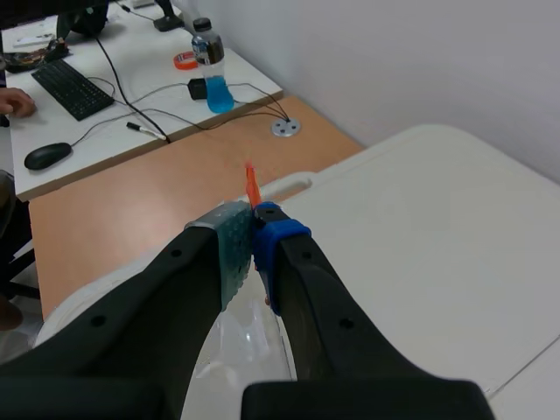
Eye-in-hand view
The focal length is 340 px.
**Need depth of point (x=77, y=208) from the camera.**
723 mm

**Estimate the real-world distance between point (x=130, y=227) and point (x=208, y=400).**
485 mm

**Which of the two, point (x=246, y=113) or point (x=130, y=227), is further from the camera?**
point (x=246, y=113)

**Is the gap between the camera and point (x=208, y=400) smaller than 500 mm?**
yes

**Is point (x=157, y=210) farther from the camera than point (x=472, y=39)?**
yes

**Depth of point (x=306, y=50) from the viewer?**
800 mm

